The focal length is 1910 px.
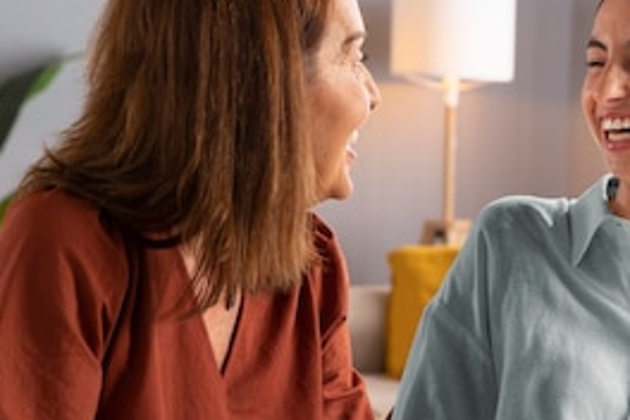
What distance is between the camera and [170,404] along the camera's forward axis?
141 cm

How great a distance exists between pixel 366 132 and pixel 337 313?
14.9ft

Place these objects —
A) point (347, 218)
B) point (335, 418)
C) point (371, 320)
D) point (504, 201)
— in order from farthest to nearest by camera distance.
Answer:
point (347, 218)
point (371, 320)
point (504, 201)
point (335, 418)

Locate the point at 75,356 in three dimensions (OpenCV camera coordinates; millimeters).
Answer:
(-166, 102, 1332)

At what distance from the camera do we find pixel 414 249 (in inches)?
197

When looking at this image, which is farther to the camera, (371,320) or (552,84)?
(552,84)

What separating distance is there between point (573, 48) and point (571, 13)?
12 centimetres

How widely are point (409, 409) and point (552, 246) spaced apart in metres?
0.21

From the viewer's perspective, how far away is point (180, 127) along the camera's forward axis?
142cm

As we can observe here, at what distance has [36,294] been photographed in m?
1.34

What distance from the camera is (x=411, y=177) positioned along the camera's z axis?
626cm

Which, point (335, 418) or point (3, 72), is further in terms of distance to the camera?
point (3, 72)

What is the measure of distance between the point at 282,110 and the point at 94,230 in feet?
0.56

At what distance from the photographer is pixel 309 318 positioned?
1.53m

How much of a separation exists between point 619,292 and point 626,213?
0.12m

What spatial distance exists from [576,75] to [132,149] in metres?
5.05

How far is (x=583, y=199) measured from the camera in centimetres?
186

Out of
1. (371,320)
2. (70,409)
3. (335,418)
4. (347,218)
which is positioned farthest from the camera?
(347,218)

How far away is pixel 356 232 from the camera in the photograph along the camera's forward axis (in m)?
6.19

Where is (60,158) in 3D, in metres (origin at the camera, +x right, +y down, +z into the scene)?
(-0.19, -0.04, 1.44)

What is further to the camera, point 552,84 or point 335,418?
point 552,84

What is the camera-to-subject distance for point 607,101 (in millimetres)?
1861

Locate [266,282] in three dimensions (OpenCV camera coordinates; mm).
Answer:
(-38, 57, 1485)
